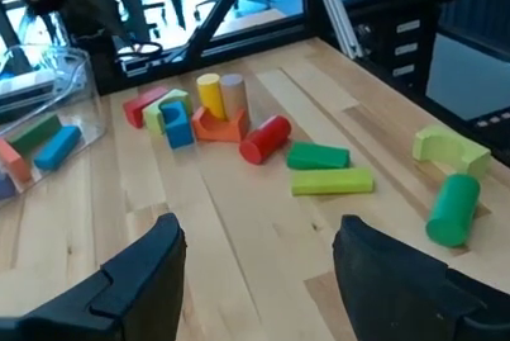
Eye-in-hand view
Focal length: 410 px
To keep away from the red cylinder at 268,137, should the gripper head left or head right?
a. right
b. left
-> b
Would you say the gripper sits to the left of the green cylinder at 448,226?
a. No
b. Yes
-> b
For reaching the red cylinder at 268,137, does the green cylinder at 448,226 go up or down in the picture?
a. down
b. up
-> b
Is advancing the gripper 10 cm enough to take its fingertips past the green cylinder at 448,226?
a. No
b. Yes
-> a
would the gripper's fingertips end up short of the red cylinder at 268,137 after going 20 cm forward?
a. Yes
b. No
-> a
